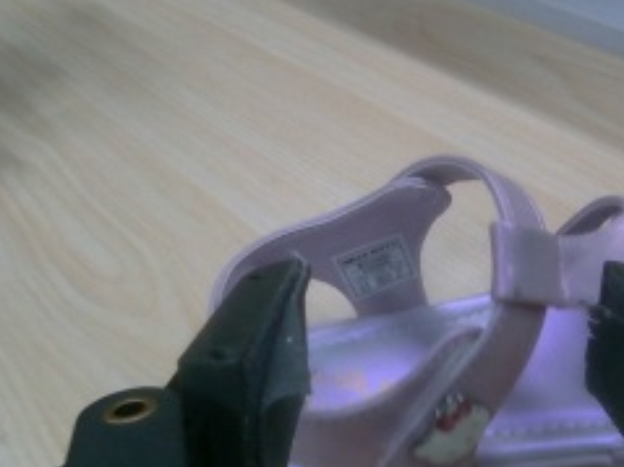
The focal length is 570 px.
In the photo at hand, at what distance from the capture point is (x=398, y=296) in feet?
0.550

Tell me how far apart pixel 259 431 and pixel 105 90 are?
275mm

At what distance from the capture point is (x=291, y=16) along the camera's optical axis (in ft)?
1.041

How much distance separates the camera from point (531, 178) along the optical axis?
0.206 meters

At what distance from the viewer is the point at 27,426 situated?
19.2cm

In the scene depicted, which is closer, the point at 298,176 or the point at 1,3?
the point at 298,176

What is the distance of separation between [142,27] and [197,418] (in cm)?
31.9

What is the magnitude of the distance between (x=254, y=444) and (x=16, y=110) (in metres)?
0.297

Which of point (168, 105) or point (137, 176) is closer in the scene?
point (137, 176)

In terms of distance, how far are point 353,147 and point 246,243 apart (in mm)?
61

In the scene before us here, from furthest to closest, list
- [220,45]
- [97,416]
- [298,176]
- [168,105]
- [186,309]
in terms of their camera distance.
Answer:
1. [220,45]
2. [168,105]
3. [298,176]
4. [186,309]
5. [97,416]

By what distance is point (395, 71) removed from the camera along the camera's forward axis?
0.873 feet

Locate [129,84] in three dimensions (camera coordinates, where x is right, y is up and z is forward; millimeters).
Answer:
(-91, 75, 310)

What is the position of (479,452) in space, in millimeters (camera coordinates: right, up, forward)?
(43, -56, 138)

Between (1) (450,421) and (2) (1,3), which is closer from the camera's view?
(1) (450,421)

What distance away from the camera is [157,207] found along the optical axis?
24.4 cm

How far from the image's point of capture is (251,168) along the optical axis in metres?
0.246

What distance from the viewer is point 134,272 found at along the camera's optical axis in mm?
224

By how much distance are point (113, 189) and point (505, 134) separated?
16.7 centimetres

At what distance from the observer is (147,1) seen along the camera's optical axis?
364 mm

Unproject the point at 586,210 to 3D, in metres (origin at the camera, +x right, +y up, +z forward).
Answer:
(0.074, 0.007, 0.144)

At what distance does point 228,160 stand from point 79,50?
0.483 feet

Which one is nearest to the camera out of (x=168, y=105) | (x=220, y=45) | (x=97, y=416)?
(x=97, y=416)
